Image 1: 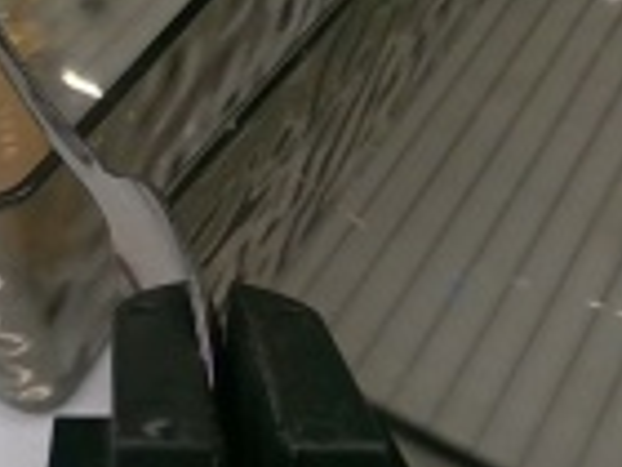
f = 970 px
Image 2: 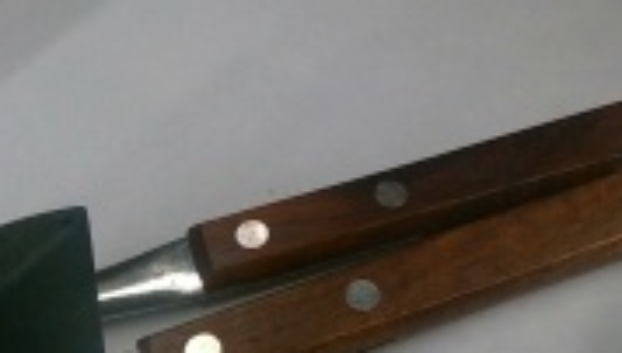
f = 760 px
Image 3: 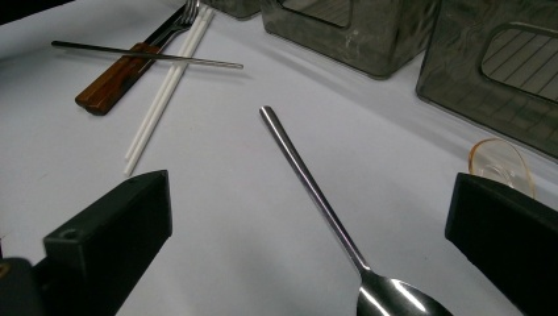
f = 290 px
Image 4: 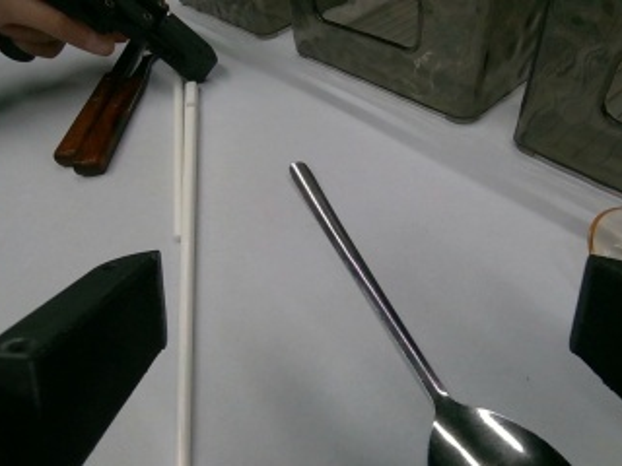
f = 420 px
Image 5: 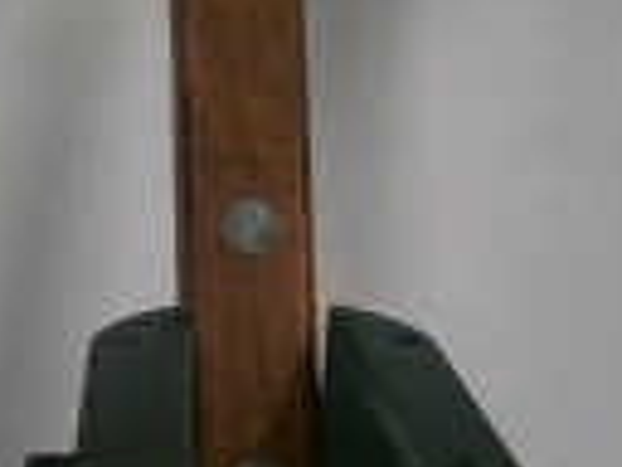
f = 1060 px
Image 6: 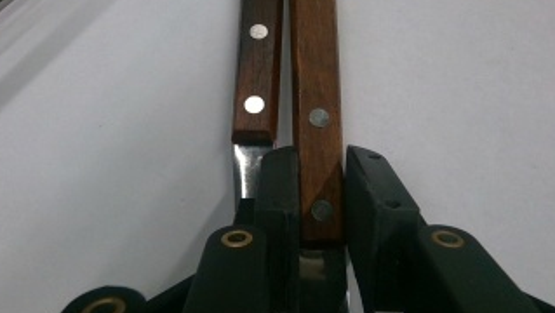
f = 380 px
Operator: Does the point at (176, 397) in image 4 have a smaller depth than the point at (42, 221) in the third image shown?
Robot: Yes
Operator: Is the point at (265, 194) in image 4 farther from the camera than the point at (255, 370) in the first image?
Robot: Yes
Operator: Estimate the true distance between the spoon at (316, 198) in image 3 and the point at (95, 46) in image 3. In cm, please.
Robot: 30.8
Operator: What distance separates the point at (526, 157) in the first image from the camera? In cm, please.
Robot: 27.9
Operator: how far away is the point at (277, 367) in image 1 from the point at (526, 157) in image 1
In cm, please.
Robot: 20.5
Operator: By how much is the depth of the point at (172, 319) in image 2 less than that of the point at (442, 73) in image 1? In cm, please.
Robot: 15.9
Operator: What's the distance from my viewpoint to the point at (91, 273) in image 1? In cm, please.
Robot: 19.9
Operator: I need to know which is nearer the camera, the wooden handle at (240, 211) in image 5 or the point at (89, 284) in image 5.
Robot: wooden handle at (240, 211) in image 5
